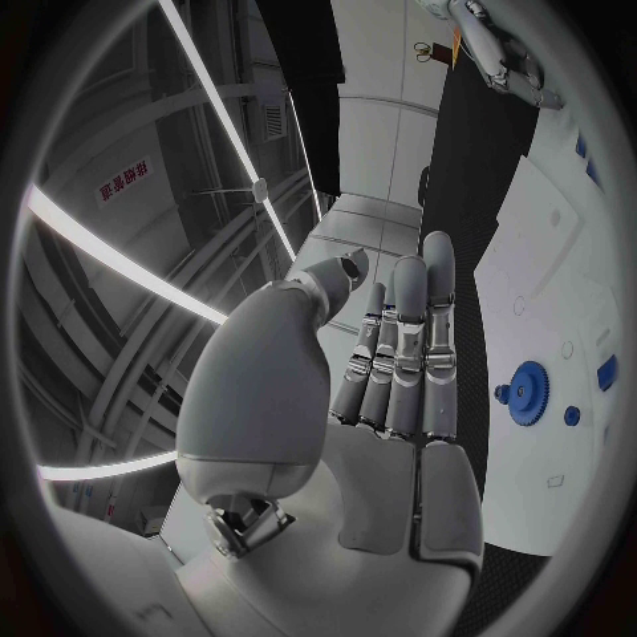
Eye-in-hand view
Depth reading at the surface at (194, 329)?
About 179 centimetres.

Which one is farther, camera-wise: the surface at (337, 366) or the surface at (169, 368)?
The surface at (169, 368).

depth check: the surface at (473, 414) beyond the surface at (166, 230)? Write 1 for yes and 0 for no.
0

Quick one: the surface at (169, 352) or the surface at (214, 316), which is farther out from the camera?
The surface at (169, 352).

